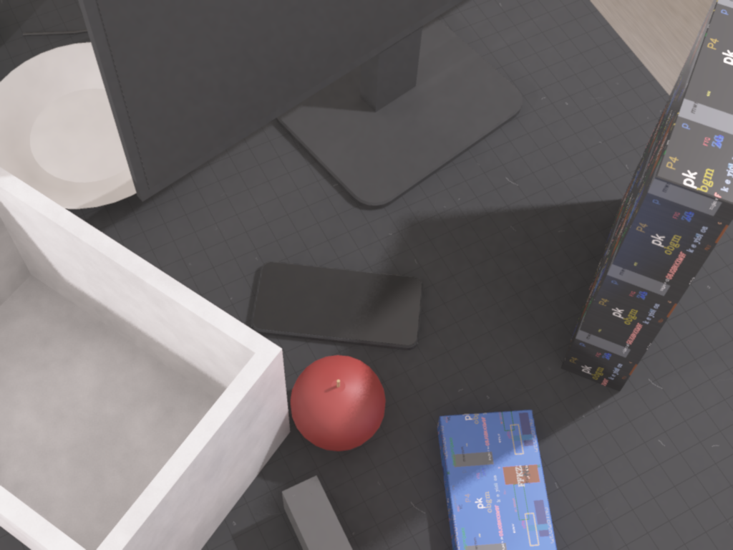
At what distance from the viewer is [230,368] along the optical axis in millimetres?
784

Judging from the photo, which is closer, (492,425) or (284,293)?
(492,425)

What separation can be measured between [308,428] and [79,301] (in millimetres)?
248

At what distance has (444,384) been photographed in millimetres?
896

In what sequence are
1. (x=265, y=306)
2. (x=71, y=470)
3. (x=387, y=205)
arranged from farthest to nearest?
(x=387, y=205) → (x=265, y=306) → (x=71, y=470)

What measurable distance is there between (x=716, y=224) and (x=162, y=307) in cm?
40.4

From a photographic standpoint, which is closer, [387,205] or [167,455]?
[167,455]

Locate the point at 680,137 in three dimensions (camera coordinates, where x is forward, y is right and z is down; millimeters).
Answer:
(657, 205, -89)

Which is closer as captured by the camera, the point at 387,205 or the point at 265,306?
the point at 265,306

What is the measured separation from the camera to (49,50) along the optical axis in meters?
1.067

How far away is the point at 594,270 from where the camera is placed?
958mm

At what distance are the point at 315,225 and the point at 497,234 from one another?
17.6cm

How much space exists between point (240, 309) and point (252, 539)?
0.213 meters

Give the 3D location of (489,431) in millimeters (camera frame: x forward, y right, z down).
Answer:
(849, 104, 132)

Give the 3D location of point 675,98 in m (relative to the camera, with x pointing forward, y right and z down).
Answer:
(0.760, 0.233, -0.133)

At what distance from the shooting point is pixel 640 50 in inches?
86.94

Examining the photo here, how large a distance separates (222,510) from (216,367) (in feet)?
0.382

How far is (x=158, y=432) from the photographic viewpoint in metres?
0.862

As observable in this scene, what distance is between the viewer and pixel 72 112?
1.024 meters

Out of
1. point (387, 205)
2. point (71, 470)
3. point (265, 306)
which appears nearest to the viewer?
point (71, 470)

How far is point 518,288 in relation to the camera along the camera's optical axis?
0.945 meters

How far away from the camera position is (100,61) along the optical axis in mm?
691

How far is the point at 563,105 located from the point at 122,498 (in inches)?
23.17
